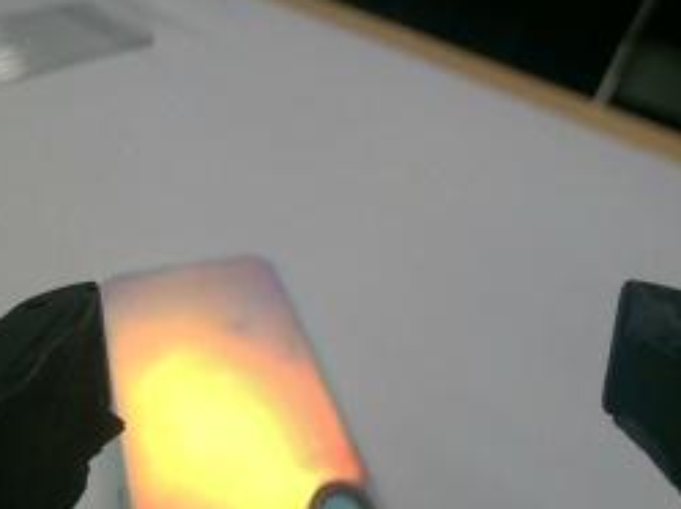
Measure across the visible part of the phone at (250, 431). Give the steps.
True size ≈ 7.2 cm
Opposite edges: (124, 443), (342, 424)
Size in pixels = √((342 − 124)² + (443 − 424)²) = 219 px
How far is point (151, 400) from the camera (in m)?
0.204
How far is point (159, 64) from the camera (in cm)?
38.5
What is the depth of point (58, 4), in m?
0.421
